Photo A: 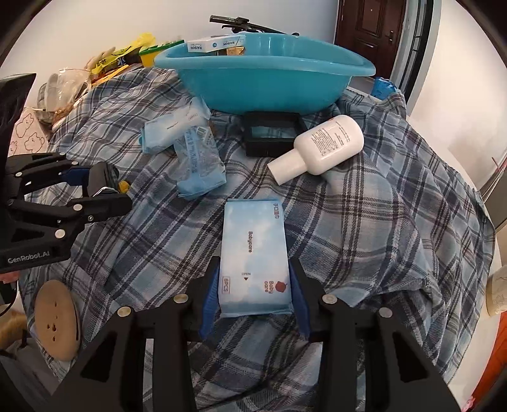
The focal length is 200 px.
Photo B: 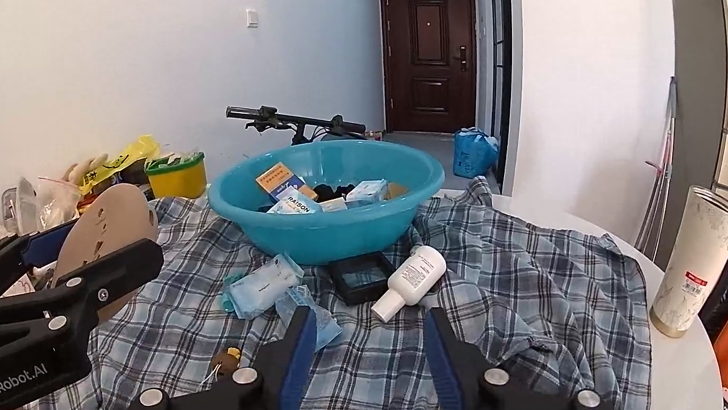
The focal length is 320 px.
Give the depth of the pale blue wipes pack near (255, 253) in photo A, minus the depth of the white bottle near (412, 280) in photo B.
-0.206 metres

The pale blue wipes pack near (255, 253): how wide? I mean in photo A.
0.038 metres

